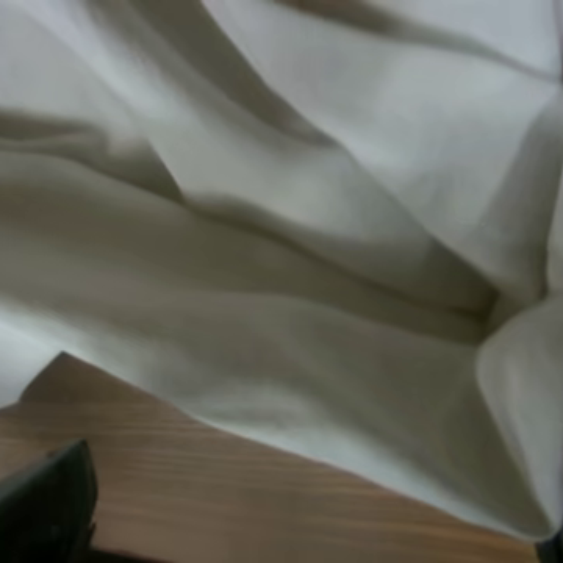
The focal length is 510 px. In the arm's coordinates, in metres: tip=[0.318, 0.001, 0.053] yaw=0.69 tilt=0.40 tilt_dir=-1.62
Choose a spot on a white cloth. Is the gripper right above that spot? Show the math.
White cloth: at (374, 218)
Where the gripper would land: (371, 296)
Offset right in the image ≈ -0.002 m
Offset up in the image ≈ 0.018 m
Image right, in the arm's axes = (cos(yaw), sin(yaw)) = (cos(0.69), sin(0.69)) = (0.771, 0.637)
Image up, in the arm's axes = (-sin(yaw), cos(yaw)) = (-0.637, 0.771)
Move = offset right * image right + offset up * image up = -0.002 * (0.771, 0.637) + 0.018 * (-0.637, 0.771) = (-0.013, 0.013) m
Target = tip + move = (0.318, 0.001) + (-0.013, 0.013) = (0.305, 0.014) m
Distance to move = sqrt((-0.013)^2 + 0.013^2) = 0.018 m
Lined up (within 0.02 m)? 0.018 < 0.02, so yes
